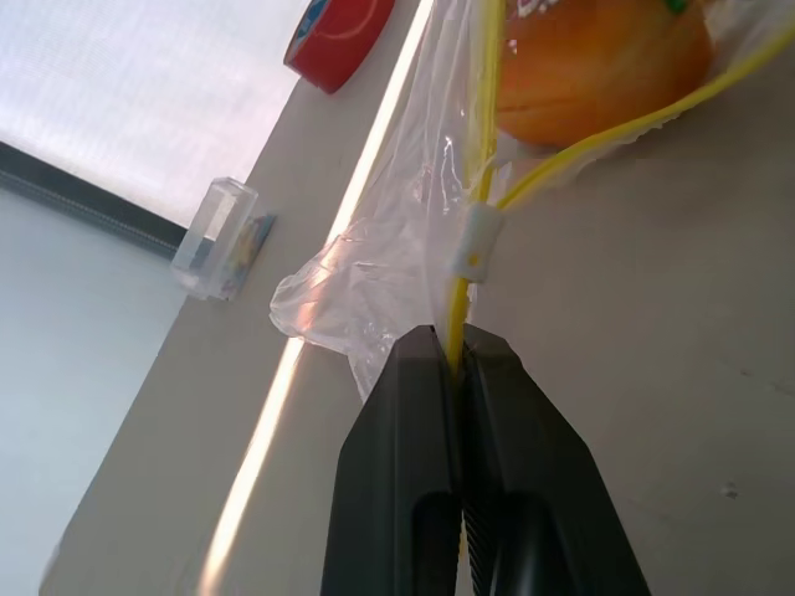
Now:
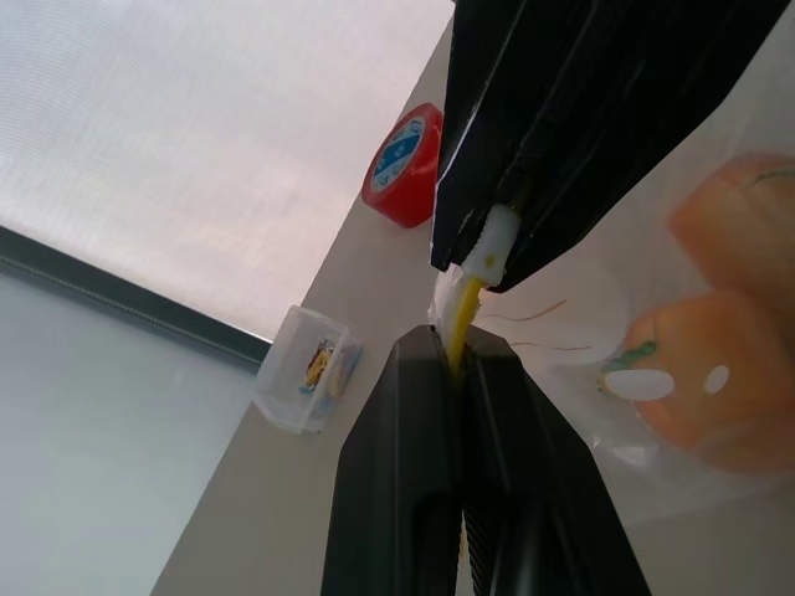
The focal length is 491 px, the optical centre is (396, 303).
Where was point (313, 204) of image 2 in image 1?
[266, 101]
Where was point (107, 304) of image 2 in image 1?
[49, 201]
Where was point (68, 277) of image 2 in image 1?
[4, 170]
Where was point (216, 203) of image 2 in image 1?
[161, 95]
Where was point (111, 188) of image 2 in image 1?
[42, 73]
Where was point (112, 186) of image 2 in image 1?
[44, 72]
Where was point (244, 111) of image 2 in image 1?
out of view
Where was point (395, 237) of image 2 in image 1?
[321, 109]
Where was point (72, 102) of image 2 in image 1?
out of view
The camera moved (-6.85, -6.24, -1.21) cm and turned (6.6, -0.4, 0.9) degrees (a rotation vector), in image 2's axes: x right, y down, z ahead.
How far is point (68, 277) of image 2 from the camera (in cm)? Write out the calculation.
Match in image 1: (4, 170)
Lens distortion: too large to triangulate
Depth by eye ~ 71.0 cm
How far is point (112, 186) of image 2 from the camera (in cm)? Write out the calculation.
Match in image 1: (44, 72)
Lens distortion: too large to triangulate
Depth by eye ~ 70.4 cm
